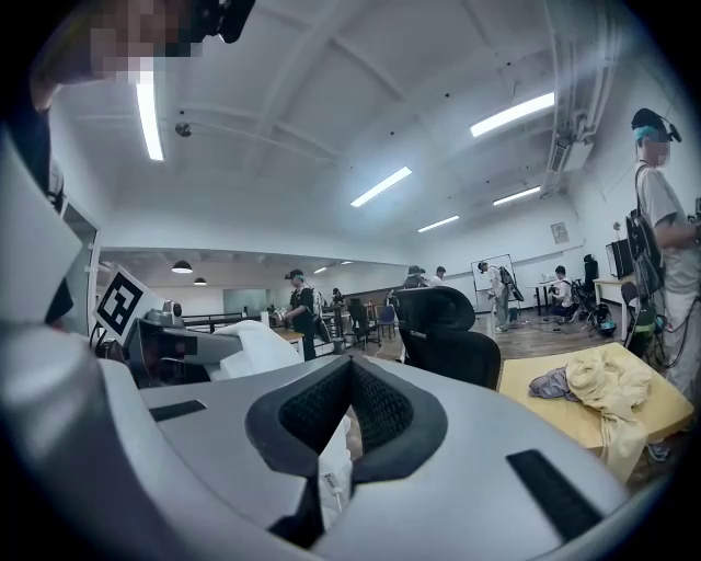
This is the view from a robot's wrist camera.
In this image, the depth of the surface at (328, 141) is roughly 252 cm.
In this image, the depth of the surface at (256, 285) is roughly 752 cm.
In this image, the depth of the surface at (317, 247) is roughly 462 cm.
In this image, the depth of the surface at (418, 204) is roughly 464 cm.
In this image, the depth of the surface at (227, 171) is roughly 260 cm.
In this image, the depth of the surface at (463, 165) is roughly 297 cm.
